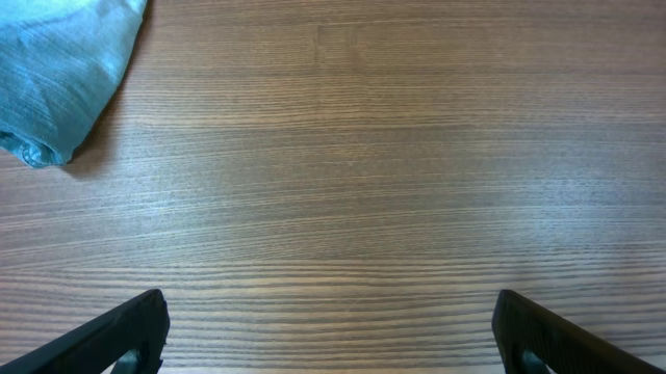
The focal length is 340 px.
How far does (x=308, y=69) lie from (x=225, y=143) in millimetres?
104

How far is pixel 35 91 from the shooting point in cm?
24.3

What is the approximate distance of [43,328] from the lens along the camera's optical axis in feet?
0.903

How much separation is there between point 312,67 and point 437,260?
0.697ft

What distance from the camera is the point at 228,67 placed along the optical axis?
0.310m

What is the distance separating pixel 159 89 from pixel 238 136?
0.084 metres

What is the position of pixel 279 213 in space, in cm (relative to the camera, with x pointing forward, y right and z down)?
(29.9, -4.8, 2.2)

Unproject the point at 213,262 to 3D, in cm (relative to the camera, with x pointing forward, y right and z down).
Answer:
(29.1, -10.4, 6.4)

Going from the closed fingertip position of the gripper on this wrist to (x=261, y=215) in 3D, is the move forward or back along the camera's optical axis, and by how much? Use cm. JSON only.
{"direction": "forward", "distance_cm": 20.3}

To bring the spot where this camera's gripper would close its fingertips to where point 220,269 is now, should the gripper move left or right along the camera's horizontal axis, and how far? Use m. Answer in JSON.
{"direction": "left", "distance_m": 0.097}

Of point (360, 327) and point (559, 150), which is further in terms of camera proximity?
point (559, 150)

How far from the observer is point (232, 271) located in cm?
29.1

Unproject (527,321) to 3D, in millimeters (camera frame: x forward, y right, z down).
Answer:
(80, 46, 32)

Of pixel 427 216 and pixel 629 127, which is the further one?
pixel 629 127

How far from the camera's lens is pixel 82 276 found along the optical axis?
281mm

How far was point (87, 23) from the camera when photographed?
10.50 inches

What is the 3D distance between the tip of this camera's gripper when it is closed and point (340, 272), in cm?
20.7

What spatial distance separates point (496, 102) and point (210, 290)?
0.317m

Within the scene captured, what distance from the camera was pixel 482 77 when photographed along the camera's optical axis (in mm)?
328

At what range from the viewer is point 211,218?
0.966 ft

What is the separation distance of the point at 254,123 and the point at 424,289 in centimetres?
21.4

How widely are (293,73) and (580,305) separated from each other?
0.343 meters

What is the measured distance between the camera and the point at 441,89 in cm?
32.3

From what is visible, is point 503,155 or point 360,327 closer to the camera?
point 360,327

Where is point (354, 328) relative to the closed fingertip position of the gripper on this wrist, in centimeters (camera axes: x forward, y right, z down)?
(19.9, 1.9, 8.9)
